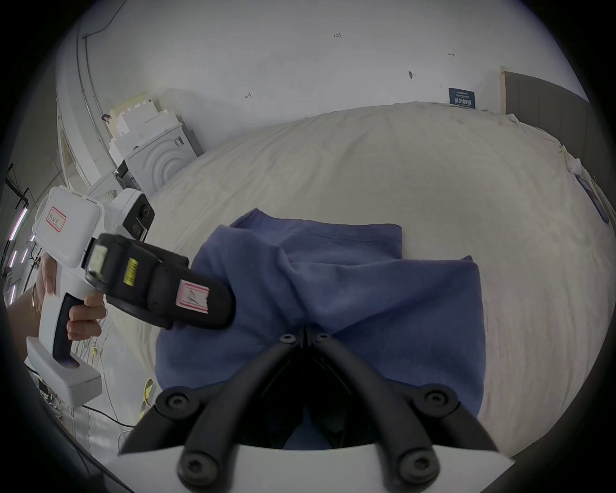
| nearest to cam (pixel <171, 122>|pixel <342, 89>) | Pixel <342, 89>. |
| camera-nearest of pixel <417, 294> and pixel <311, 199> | Pixel <417, 294>. |
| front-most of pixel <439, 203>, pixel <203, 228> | Pixel <439, 203>. |
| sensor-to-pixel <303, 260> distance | 151 millimeters. |
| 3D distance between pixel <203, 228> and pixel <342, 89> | 1036 millimeters. |
